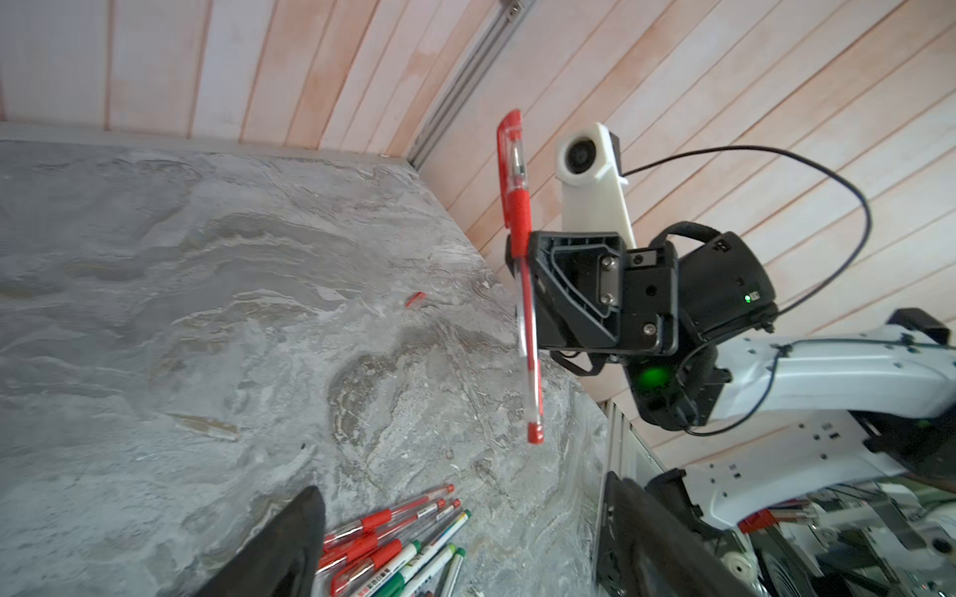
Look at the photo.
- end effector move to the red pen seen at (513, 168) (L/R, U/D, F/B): Right: 1.9 centimetres / up: 7.1 centimetres / forward: 9.7 centimetres
